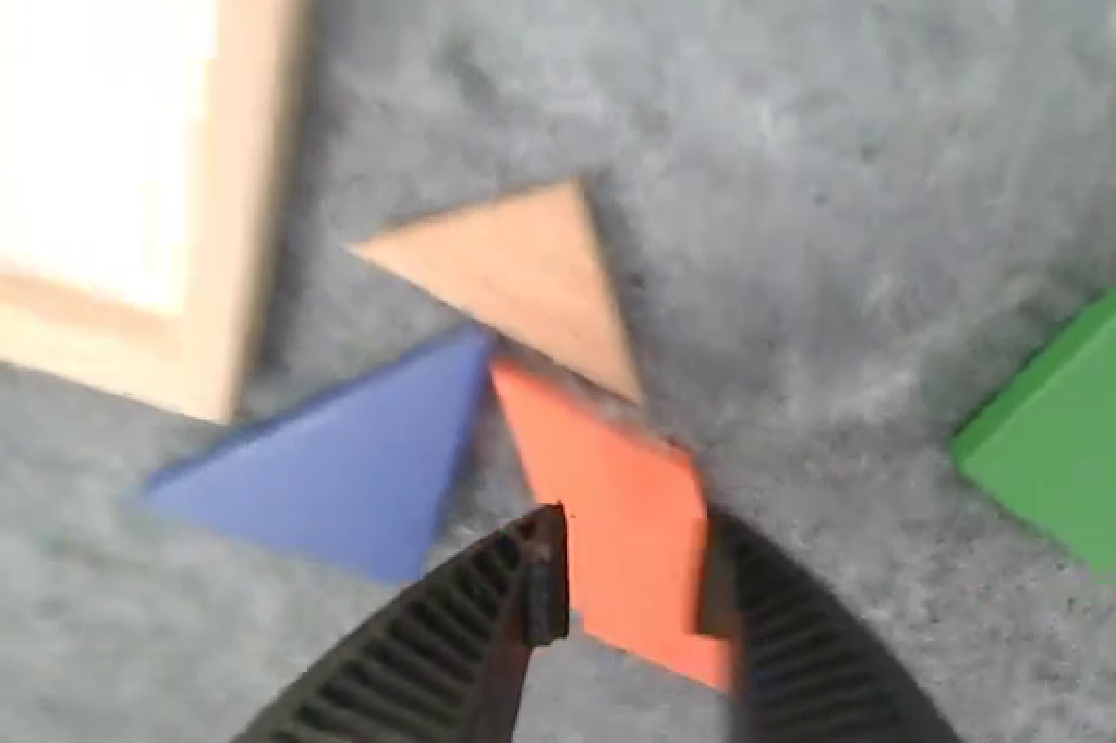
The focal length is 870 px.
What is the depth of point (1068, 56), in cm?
11.6
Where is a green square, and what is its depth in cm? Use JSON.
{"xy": [1103, 423], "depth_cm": 12.9}
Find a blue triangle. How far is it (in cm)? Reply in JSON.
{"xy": [337, 473], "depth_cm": 13.6}
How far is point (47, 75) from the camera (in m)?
0.12
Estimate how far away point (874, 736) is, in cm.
8.4
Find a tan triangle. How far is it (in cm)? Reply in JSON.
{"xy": [517, 273], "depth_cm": 12.2}
